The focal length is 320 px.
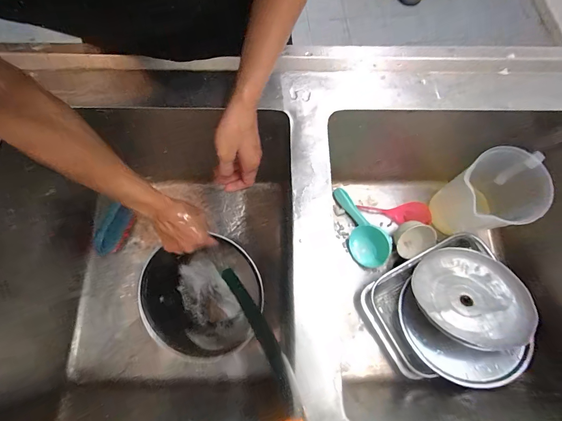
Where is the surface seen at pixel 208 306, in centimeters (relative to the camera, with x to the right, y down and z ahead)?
(-15.9, 21.1, 70.2)

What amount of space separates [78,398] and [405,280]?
0.692 metres

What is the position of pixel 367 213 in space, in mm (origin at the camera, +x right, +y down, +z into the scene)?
(213, 6, 786)

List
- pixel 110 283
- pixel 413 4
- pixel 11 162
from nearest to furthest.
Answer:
1. pixel 11 162
2. pixel 110 283
3. pixel 413 4

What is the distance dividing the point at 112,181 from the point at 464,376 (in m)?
0.709

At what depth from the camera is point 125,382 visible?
648 millimetres

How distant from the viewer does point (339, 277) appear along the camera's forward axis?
763 mm

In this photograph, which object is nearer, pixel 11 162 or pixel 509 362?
pixel 11 162

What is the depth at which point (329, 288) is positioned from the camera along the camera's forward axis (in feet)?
2.509

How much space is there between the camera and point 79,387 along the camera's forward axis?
2.036 ft

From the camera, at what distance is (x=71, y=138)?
420 mm

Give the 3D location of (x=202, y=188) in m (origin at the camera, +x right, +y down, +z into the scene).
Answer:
(-0.193, -0.053, 0.786)

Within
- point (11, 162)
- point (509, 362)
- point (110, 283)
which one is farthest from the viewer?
point (110, 283)

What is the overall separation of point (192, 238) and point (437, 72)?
520mm

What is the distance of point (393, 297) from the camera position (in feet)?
2.317

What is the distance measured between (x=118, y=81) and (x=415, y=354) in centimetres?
76.2

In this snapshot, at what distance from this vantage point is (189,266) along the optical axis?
0.697 meters

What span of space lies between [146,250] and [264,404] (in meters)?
0.418

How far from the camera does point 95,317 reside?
0.686 meters

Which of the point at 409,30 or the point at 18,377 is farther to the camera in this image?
the point at 409,30

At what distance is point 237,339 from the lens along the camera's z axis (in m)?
0.678

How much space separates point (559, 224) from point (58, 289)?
99.1cm

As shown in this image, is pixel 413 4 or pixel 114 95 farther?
pixel 413 4
